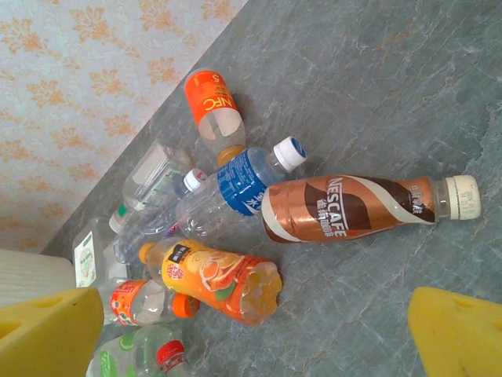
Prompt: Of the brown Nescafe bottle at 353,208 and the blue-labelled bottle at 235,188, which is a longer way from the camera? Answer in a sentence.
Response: Of the pair the brown Nescafe bottle at 353,208 and the blue-labelled bottle at 235,188, the one farther out is the blue-labelled bottle.

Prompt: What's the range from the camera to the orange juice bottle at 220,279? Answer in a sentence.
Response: Measured from the camera, the orange juice bottle at 220,279 is 29.2 cm away.

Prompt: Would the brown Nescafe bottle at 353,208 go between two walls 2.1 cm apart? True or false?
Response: False.

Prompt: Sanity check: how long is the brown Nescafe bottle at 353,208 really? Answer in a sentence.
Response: Measured end to end, the brown Nescafe bottle at 353,208 is approximately 16.2 cm.

